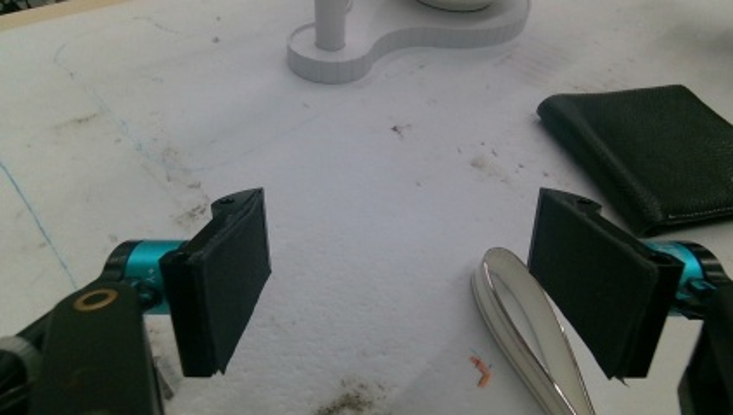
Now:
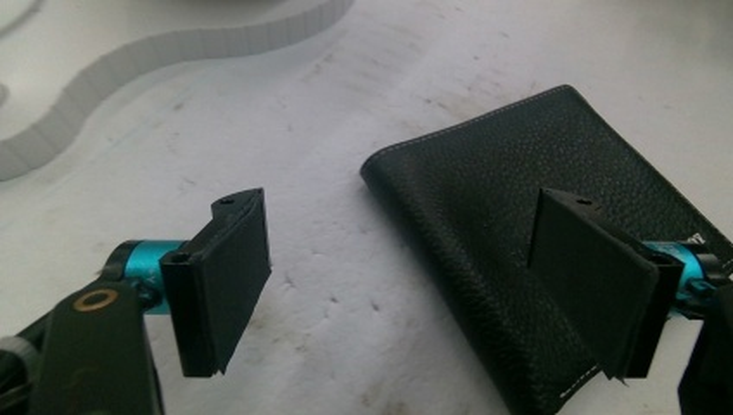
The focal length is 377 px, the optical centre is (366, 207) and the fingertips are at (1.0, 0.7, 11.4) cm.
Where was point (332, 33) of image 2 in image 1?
[510, 45]
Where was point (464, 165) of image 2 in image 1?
[608, 112]
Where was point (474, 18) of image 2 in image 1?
[608, 48]
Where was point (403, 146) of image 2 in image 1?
[569, 95]
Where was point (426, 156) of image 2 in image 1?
[584, 104]
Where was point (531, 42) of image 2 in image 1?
[652, 67]
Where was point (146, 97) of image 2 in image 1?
[402, 59]
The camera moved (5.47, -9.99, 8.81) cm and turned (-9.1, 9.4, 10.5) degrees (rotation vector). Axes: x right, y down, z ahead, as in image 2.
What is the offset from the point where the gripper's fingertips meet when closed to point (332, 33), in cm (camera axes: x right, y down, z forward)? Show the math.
Same point in image 1: (510, 45)
Lens distortion: small
Corrected for the turn = (510, 45) rotated by (9.1, -9.4, -10.5) degrees = (414, -42)
Disparity in x = 414 − 332 = 82 px
Pixels from centre = 414 − 366 = 48 px
Depth = (focal length × move right − pixels from centre × move ahead) ÷ disparity = (377 × 5.47 − 48 × 8.81) ÷ 82 = (2062.19 − 422.88) ÷ 82 = 1639.31 ÷ 82 = 20.0 cm
Right of the camera = (x − centre x) × depth ÷ focal length = (332 − 366) × 20.0 ÷ 377 = -1.8 cm
Down from the camera = (y − centre y) × depth ÷ focal length = (33 − 207) × 20.0 ÷ 377 = -9.2 cm
From the fingertips = (right, down, depth) − fingertips = (-1.8, -9.2, 20.0) − (1.0, 0.7, 11.4) = (-2.8, -9.9, 8.6) cm
Is that point where the fingertips would close? no
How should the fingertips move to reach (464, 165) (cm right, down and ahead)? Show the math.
Same point in image 1: (608, 112)
Lens distortion: small
Corrected for the turn = (608, 112) rotated by (9.1, -9.4, -10.5) degrees = (515, 19)
Disparity in y = 19 − 165 = -146 px
Pixels from centre = 19 − 207 = -188 px
Depth = (focal length × move down − pixels from centre × move ahead) ÷ disparity = (377 × (-9.99) − (-188) × 8.81) ÷ (-146) = (-3766.23 − (-1656.28)) ÷ (-146) = -2109.95 ÷ (-146) = 14.5 cm
Right of the camera = (x − centre x) × depth ÷ focal length = (464 − 366) × 14.5 ÷ 377 = 3.8 cm
Down from the camera = (y − centre y) × depth ÷ focal length = (165 − 207) × 14.5 ÷ 377 = -1.6 cm
From the fingertips = (right, down, depth) − fingertips = (3.8, -1.6, 14.5) − (1.0, 0.7, 11.4) = (2.8, -2.3, 3.1) cm
Is that point where the fingertips would close? no
